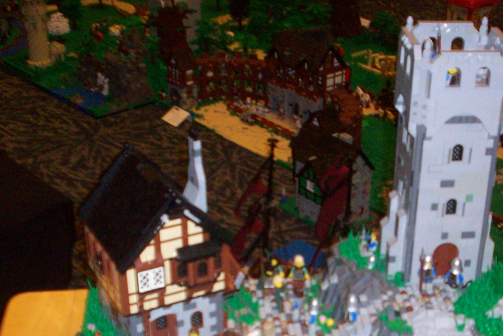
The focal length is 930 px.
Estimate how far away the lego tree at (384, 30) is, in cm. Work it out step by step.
Opposite edges: (372, 18), (396, 47)
Physical span ≈ 16.7 cm
Span in the image = √((396 - 372)² + (47 - 18)²) = 38 px
Distance from the camera = focal length · physical span / span in the image = 930 · 16.7 / 38 = 408.7 cm
